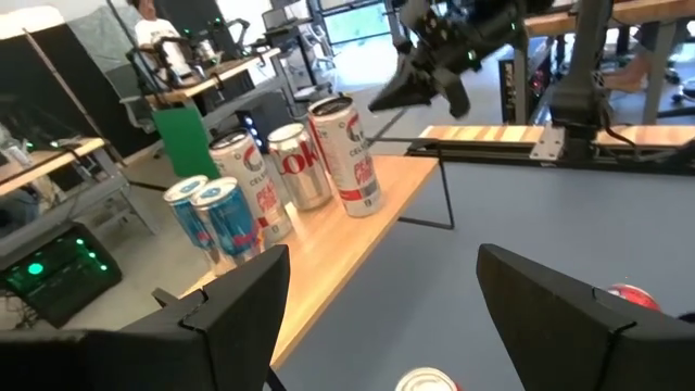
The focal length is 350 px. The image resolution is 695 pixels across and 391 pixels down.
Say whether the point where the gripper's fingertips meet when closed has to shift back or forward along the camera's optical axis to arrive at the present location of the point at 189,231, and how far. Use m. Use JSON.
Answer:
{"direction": "forward", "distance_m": 0.274}

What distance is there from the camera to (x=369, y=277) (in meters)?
0.59

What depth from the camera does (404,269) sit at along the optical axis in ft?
1.91

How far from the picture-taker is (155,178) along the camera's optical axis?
8.937 feet

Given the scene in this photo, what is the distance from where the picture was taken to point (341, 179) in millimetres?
466

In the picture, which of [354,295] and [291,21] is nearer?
[354,295]

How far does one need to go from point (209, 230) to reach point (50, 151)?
198.4cm

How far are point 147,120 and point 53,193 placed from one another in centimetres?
76.2

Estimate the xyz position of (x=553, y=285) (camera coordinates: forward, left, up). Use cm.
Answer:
(7.5, -4.4, -1.9)

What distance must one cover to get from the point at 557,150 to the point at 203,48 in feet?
7.33

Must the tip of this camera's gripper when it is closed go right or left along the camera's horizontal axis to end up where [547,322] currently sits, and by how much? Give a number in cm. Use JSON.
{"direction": "right", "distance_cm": 3.1}

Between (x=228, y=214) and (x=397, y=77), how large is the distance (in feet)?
0.89

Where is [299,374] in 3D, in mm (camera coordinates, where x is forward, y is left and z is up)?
(477, 71, -239)

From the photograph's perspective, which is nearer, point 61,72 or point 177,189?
point 177,189

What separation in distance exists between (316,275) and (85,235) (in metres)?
1.94

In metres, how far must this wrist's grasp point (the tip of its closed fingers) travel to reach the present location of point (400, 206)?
0.37

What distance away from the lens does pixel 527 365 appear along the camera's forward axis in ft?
0.27

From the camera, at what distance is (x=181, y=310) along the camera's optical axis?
65 millimetres

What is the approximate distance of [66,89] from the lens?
243.0cm

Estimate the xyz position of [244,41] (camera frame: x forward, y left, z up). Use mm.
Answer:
(2630, 798, 1181)

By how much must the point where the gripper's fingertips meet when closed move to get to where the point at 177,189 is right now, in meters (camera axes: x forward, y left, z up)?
(0.274, 0.200, 0.029)

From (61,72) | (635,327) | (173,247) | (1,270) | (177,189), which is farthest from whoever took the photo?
(61,72)

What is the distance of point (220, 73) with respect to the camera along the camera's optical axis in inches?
84.99

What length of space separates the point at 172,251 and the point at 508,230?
1.95m

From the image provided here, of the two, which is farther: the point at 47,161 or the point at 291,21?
the point at 291,21

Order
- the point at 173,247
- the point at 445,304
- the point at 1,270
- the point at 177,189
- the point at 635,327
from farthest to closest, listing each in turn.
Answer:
the point at 173,247, the point at 1,270, the point at 445,304, the point at 177,189, the point at 635,327

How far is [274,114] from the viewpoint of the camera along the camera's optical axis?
7.921ft
